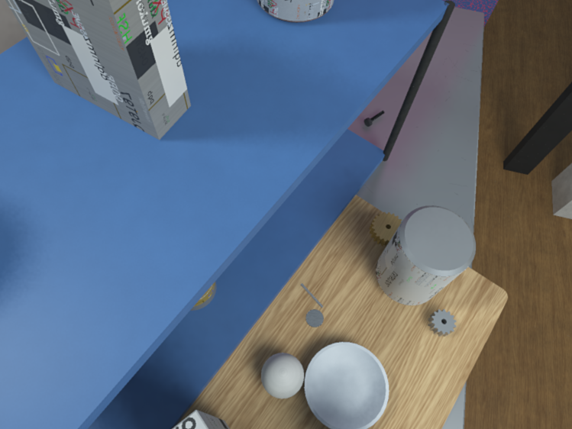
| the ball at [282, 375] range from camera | 0.421m |
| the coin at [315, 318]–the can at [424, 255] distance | 0.147m |
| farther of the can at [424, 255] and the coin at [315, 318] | The coin |
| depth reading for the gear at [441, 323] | 0.478m |
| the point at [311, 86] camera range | 0.329m |
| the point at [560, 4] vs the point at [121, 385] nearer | The point at [121, 385] |
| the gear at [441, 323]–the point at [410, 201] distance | 0.161m |
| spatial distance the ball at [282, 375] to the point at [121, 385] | 0.209m |
